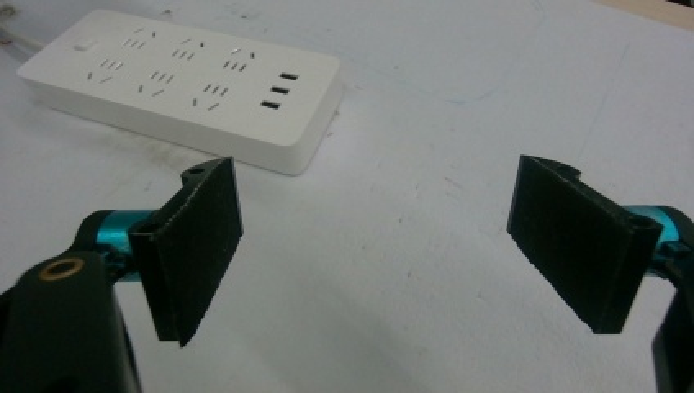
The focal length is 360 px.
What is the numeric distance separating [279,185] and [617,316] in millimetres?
183

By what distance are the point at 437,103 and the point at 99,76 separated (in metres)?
0.238

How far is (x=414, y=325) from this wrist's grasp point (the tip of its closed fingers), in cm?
9.1

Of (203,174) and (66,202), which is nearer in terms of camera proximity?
(203,174)

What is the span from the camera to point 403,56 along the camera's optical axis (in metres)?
0.293

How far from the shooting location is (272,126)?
0.698ft

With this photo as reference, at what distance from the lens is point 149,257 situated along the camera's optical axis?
69 mm

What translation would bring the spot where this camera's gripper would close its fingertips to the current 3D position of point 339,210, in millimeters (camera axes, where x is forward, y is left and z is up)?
(102, 13, -2)

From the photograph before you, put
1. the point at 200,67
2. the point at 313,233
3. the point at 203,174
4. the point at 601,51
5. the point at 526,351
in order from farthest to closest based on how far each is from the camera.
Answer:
the point at 601,51 → the point at 200,67 → the point at 313,233 → the point at 526,351 → the point at 203,174

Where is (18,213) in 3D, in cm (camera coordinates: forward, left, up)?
(21.7, 20.1, -1.1)

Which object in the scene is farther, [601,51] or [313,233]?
[601,51]

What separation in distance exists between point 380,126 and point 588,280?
0.612 ft

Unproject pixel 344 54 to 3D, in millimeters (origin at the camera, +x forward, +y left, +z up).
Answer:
(295, 2, 117)

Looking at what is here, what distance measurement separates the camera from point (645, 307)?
181 millimetres

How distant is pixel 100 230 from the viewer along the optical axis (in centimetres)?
7.9

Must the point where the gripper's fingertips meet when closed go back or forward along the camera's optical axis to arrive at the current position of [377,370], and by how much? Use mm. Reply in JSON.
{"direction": "forward", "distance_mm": 55}

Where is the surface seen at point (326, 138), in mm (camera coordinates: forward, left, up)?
(246, 14, 40)

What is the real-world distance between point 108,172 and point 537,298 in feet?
0.883

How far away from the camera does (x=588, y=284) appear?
8.0 centimetres

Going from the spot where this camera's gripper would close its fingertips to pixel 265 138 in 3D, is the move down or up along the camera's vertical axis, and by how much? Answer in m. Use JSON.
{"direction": "up", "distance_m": 0.040}

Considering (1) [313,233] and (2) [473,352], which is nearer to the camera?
(2) [473,352]

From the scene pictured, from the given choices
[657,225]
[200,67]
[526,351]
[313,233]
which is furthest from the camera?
[200,67]

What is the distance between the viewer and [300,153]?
215 millimetres

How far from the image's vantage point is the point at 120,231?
0.079 m

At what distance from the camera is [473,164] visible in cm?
23.2

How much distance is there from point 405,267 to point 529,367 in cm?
7.4

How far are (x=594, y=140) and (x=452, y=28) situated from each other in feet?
0.498
